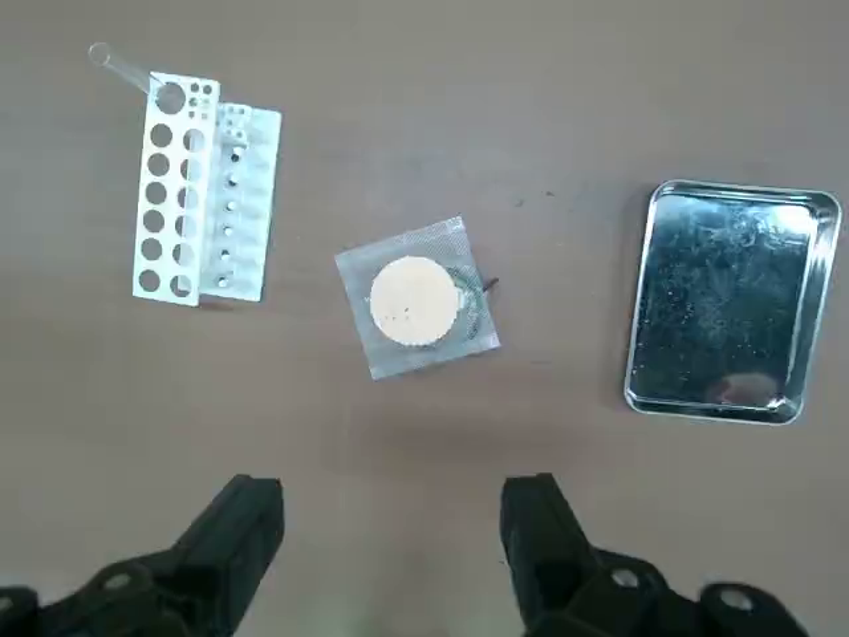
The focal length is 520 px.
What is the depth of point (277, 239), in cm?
60.5
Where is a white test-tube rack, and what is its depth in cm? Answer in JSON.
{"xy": [200, 187], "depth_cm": 50.6}
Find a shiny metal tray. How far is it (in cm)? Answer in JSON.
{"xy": [730, 299], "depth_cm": 58.4}
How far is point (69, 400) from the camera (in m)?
0.65
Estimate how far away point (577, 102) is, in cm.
56.5
